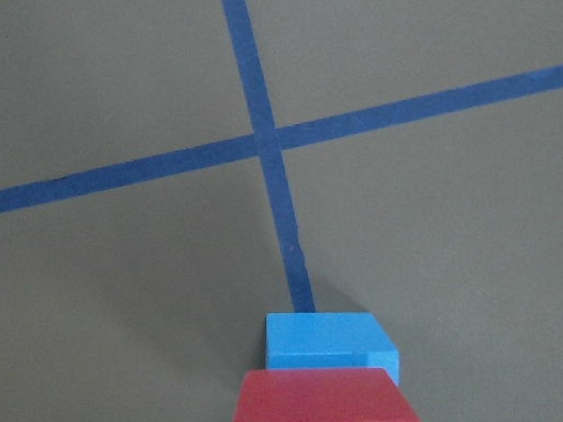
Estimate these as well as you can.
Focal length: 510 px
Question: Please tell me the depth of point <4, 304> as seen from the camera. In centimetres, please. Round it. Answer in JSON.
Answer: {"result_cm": 23}

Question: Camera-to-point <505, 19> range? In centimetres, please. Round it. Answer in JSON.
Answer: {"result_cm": 23}

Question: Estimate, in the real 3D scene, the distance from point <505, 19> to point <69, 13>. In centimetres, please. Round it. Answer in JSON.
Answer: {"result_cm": 19}

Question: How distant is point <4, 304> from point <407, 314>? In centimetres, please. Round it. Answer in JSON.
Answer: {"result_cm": 19}

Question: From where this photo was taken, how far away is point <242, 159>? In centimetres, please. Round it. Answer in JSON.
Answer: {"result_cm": 23}

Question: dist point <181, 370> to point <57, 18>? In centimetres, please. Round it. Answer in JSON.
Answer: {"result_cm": 17}

